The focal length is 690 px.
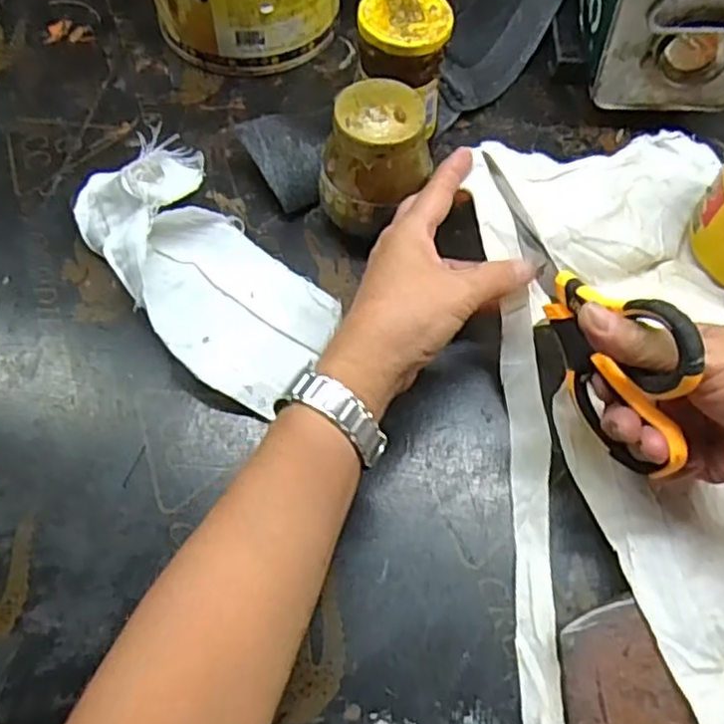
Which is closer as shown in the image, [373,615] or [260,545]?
[260,545]

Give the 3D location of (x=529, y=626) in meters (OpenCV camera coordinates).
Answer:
(0.085, 0.134, 0.356)

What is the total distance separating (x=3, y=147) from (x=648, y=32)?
45.5cm

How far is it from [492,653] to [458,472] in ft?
0.311

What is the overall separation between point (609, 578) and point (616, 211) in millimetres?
226

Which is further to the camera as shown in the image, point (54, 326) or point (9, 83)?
point (9, 83)

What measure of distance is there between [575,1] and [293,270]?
0.331m

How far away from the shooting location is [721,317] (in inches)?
17.12

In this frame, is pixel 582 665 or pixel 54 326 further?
pixel 54 326

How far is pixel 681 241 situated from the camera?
46.6 cm

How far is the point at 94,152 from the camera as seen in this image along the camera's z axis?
495mm

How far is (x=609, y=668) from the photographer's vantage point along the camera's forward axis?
0.331 m

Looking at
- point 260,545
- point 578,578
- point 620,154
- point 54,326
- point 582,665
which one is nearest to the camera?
point 260,545

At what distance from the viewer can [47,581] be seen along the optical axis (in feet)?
1.191

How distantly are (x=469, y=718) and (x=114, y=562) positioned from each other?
197 mm

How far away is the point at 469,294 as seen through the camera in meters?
0.351

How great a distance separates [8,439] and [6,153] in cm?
22.3

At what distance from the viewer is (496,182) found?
405mm

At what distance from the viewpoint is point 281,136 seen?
47.4 cm

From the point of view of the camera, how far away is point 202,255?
45.0cm

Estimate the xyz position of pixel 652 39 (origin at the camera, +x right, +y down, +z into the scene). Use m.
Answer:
(0.198, -0.220, 0.465)

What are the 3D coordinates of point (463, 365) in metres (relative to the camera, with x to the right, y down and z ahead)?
(0.063, 0.002, 0.427)

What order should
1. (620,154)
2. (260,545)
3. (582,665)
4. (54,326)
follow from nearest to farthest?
1. (260,545)
2. (582,665)
3. (54,326)
4. (620,154)
